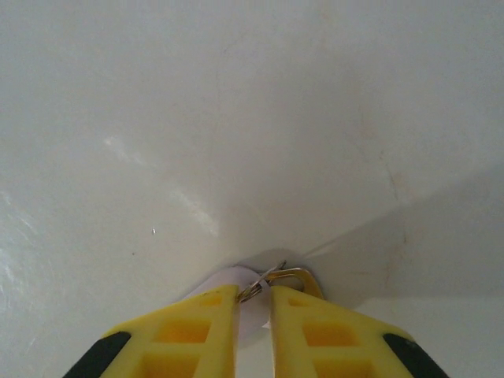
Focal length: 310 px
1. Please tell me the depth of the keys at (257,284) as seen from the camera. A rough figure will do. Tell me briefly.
The range from the camera to the keys at (257,284) is 9 cm.
